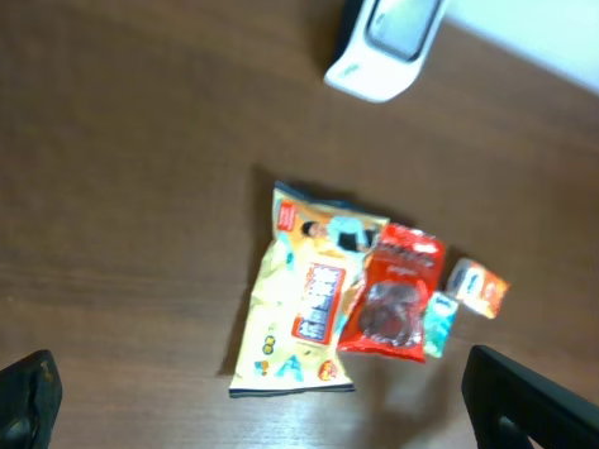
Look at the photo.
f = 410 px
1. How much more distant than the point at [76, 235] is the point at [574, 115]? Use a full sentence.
The point at [574, 115] is more remote from the camera than the point at [76, 235] by 0.299 meters.
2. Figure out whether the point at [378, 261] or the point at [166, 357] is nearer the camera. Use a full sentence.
Looking at the point at [166, 357] and the point at [378, 261], the camera sits closer to the point at [166, 357].
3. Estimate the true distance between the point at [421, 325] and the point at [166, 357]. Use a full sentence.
In the real scene, the point at [421, 325] and the point at [166, 357] are separated by 0.281 meters, point to point.
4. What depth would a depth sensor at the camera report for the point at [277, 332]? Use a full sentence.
In camera coordinates, the point at [277, 332] has a depth of 0.433 meters.
